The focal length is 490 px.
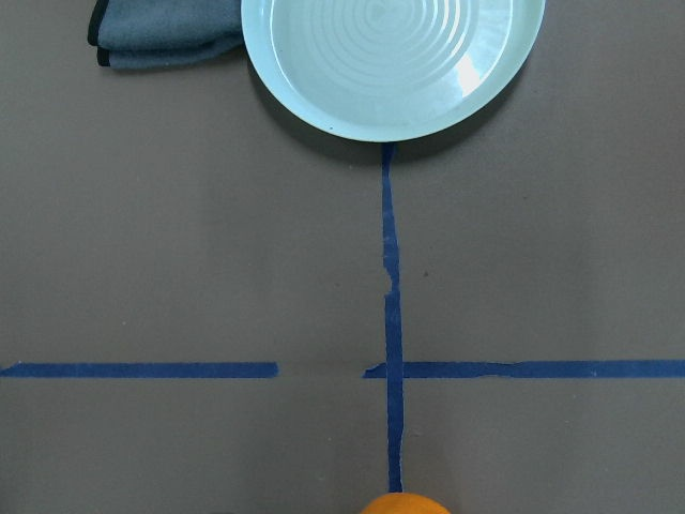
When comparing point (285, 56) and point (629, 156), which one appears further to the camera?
point (285, 56)

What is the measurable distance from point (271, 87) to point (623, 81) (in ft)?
0.71

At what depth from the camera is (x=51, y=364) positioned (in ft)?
1.09

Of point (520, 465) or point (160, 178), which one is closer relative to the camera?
point (520, 465)

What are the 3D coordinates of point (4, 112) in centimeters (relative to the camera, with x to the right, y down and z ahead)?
(-24.6, -10.3, 35.8)

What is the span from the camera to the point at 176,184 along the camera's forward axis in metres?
0.33

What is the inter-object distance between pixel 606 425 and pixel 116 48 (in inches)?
15.30

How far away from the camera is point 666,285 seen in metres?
0.28

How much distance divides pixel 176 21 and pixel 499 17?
0.21 meters

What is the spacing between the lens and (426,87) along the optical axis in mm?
311

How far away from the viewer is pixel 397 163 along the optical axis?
12.33 inches

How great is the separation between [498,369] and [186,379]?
194 millimetres

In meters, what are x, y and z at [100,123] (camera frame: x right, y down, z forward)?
(-0.170, -0.092, 0.346)

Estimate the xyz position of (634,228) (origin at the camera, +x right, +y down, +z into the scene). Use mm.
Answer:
(170, -16, 290)

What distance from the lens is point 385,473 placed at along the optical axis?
0.969 ft

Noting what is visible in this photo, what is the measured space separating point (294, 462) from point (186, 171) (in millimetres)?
200

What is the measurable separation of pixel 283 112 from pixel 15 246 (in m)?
0.21

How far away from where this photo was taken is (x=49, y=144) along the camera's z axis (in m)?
0.35

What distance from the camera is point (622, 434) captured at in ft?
0.92

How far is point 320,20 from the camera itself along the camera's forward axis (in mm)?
326
